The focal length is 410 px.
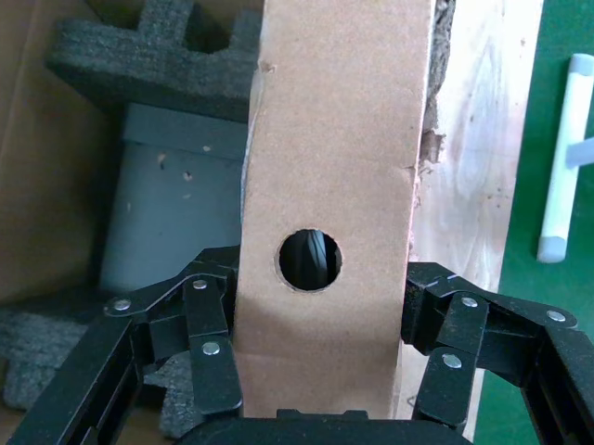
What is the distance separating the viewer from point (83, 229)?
0.440 meters

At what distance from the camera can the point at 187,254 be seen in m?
0.437

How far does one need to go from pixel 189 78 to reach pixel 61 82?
0.130m

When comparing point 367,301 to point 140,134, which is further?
point 140,134

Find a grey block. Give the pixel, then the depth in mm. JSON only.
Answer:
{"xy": [170, 204], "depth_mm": 434}

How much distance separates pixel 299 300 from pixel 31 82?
0.345 meters

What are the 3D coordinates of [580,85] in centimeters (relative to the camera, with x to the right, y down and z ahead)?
(30.6, -14.8, 45.0)

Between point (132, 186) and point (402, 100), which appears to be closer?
point (402, 100)

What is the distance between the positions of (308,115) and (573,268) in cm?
46.4

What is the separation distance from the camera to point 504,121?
44.6cm

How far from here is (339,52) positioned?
11.9 cm

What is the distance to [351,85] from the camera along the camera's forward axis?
119 millimetres

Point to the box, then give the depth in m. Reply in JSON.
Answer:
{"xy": [336, 140], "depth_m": 0.119}

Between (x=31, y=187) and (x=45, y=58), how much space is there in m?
0.116

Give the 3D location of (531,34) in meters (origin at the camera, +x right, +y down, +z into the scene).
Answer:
(0.250, -0.201, 0.444)

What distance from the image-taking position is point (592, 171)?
1.500 ft

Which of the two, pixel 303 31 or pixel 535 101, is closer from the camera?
pixel 303 31

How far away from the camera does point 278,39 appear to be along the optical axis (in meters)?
0.120

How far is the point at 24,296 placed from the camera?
0.375 meters
